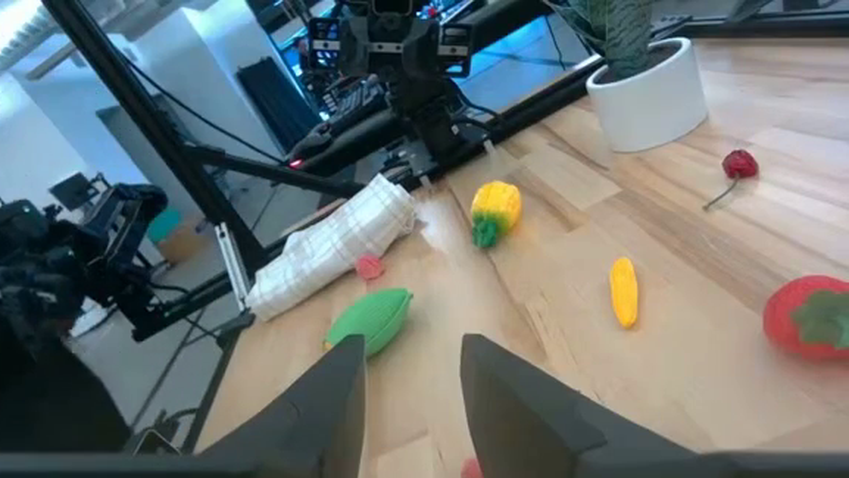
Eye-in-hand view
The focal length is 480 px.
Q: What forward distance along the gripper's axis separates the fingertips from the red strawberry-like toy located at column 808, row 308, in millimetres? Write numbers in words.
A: ninety-seven millimetres
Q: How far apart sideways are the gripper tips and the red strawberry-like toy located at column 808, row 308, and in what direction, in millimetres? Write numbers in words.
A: right one hundred eighty-five millimetres
